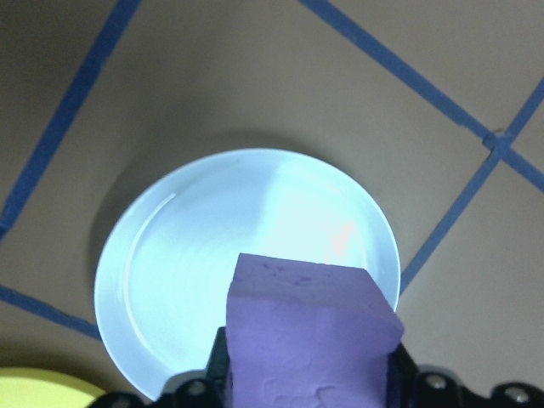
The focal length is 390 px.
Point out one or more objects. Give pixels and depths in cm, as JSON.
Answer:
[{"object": "purple foam block", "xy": [314, 341], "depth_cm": 12.9}]

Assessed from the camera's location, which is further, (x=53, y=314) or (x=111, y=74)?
(x=53, y=314)

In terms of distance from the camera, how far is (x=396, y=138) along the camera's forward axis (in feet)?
0.83

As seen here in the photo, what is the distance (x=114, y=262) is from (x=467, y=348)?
27.2 cm

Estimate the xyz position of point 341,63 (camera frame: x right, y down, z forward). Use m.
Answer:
(0.039, -0.084, 0.234)

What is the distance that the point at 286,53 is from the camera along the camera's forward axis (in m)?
0.23

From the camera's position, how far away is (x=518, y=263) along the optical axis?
29.8 cm

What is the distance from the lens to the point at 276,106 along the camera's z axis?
0.23 meters

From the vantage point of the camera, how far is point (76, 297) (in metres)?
0.24

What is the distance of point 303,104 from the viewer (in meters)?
0.24

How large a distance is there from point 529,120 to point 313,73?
0.16 meters

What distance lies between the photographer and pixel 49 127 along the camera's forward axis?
21.6 centimetres

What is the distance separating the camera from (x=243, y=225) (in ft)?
0.81

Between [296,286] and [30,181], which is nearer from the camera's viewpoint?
[296,286]

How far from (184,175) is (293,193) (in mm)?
68

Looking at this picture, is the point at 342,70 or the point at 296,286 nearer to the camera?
the point at 296,286

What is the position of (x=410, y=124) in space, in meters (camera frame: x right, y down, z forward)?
(0.087, -0.051, 0.252)
